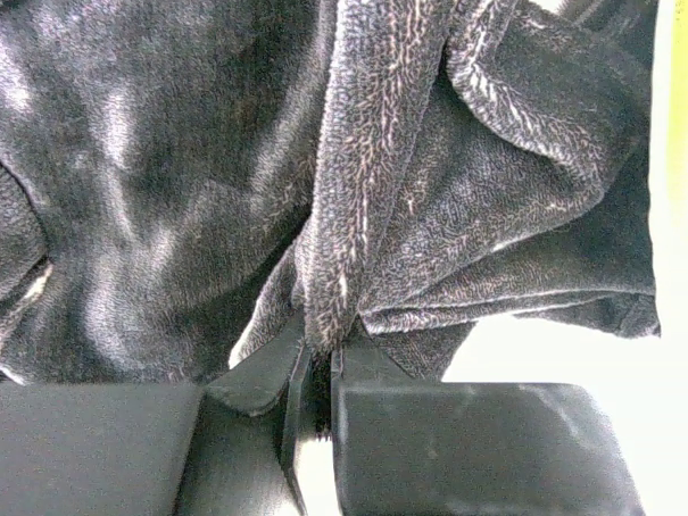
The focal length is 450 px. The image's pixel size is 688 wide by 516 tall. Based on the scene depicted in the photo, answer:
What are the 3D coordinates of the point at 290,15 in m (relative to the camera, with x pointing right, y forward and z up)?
(-0.017, 0.146, 0.078)

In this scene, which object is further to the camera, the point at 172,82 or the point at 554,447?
the point at 172,82

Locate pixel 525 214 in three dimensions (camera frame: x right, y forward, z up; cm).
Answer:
(6.0, 15.1, 1.4)

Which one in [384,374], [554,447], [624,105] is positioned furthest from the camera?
[624,105]

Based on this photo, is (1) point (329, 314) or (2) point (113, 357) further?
(2) point (113, 357)

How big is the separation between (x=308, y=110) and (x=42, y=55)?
0.09 meters

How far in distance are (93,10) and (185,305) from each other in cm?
10.2

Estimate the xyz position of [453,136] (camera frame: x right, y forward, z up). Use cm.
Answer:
(3.4, 14.5, 3.8)

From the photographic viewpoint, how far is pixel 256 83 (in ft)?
0.51

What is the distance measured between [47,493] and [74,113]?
0.16 m

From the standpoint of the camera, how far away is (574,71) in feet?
0.47

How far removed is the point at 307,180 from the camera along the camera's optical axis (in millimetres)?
157

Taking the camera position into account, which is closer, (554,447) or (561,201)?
(554,447)

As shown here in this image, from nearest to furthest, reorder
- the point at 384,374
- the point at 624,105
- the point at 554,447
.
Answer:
the point at 554,447
the point at 384,374
the point at 624,105

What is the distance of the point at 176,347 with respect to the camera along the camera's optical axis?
175 mm

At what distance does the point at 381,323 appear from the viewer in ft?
0.52

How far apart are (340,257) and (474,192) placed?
0.06 meters

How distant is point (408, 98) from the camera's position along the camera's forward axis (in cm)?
11.1

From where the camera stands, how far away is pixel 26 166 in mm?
161

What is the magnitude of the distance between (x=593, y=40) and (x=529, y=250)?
7.1cm

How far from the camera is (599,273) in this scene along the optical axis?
165mm

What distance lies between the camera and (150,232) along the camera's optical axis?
0.560 feet
